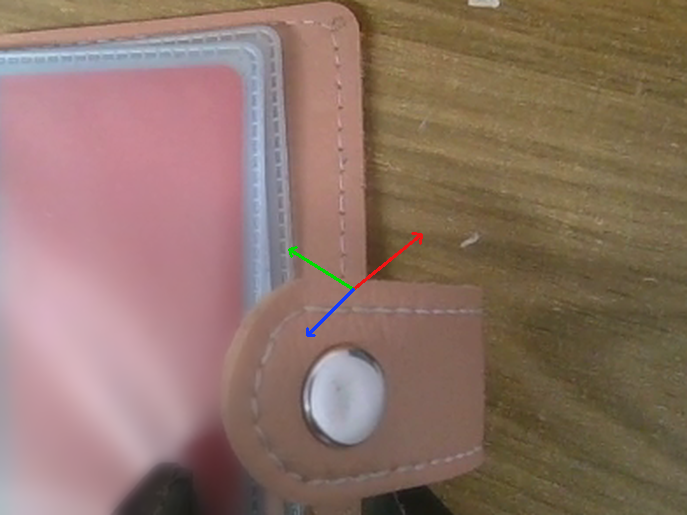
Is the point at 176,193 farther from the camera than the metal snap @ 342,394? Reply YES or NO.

YES.

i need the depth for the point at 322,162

The range from the camera to the point at 322,162 is 9.7 cm.

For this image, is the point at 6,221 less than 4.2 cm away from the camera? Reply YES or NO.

NO.

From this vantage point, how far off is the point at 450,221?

The camera sees the point at 450,221 at a depth of 9.9 cm.

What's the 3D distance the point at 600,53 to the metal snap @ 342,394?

As the crow flies, the point at 600,53 to the metal snap @ 342,394 is 6.3 cm.

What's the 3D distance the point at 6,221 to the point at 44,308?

A straight line from the point at 6,221 to the point at 44,308 would be 1.4 cm long.

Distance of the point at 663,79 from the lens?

From where the picture was taken, the point at 663,79 is about 9.7 cm away.

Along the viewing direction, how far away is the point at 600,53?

The distance from the camera to the point at 600,53 is 9.8 cm.

